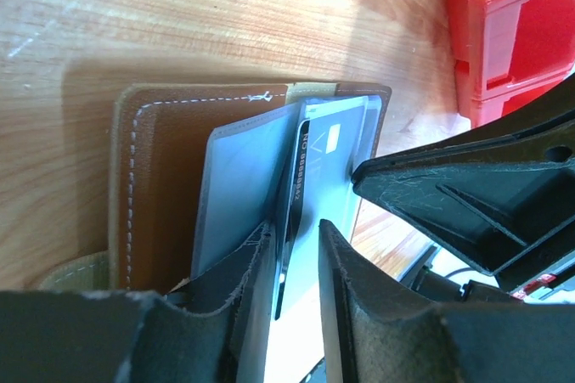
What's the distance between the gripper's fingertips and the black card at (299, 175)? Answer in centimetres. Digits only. 2.5
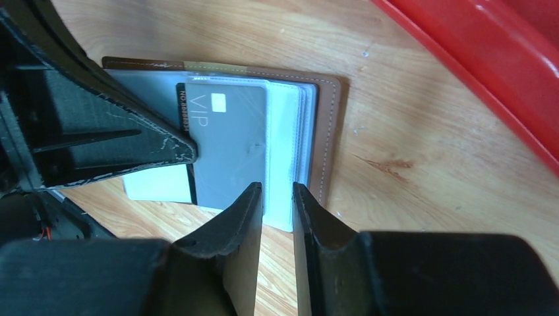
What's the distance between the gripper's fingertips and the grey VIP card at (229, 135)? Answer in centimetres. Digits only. 4.3
